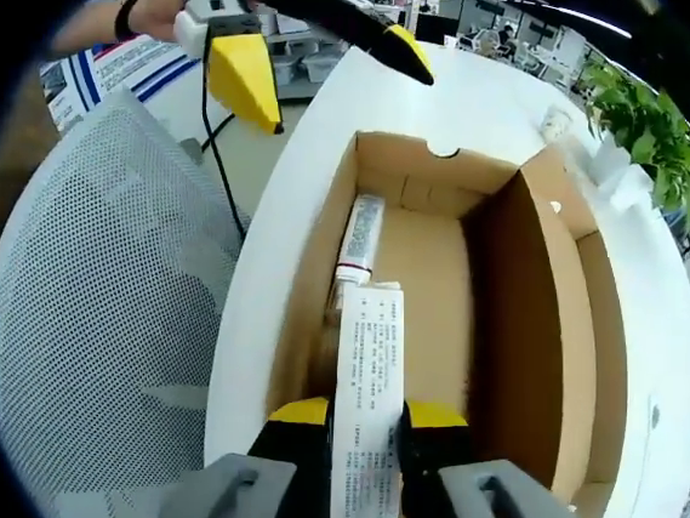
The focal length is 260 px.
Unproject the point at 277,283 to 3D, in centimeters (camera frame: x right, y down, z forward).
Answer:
(-6.2, 2.1, 22.7)

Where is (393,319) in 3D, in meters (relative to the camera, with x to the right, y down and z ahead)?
(0.021, 0.026, 0.106)

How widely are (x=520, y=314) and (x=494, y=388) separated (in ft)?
0.204

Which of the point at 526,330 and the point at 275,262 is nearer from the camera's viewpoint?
the point at 526,330

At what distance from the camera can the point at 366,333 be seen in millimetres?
103

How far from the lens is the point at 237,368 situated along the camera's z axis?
18.6cm

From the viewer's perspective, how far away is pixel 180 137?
1363 millimetres

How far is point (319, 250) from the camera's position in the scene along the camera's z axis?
0.554ft

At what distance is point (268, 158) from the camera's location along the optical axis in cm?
153.7

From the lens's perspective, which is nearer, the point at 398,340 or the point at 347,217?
the point at 398,340

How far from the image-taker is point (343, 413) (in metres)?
0.084

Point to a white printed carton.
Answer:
[368, 391]

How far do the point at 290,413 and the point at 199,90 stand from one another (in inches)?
84.41

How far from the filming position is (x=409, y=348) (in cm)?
19.0

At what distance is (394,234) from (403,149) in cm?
8.4

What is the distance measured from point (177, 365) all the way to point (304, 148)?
0.991 ft

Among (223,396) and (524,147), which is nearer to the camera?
(223,396)

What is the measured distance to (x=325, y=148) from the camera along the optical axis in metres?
0.329
